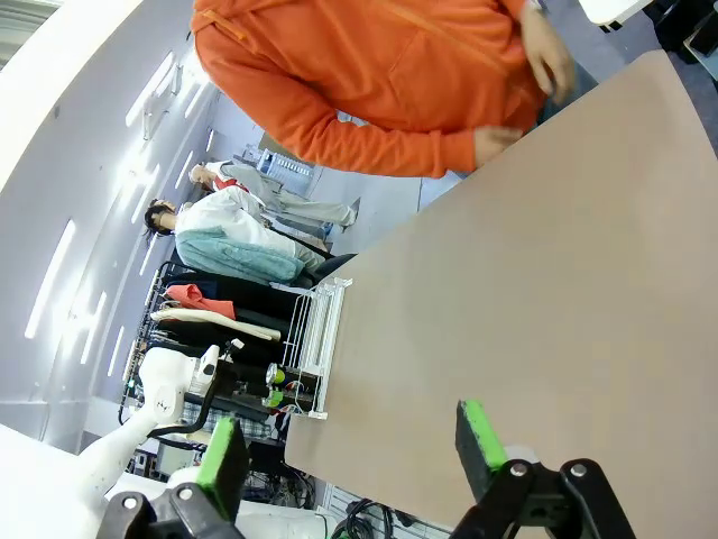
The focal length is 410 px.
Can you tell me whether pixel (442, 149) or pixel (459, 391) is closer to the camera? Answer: pixel (459, 391)
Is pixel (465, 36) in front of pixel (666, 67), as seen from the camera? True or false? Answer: false
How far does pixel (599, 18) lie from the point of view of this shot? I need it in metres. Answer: 0.375m
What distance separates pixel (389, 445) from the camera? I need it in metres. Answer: 0.675m
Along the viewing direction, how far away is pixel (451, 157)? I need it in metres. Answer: 0.678m
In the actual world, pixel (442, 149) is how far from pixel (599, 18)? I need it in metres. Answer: 0.354m
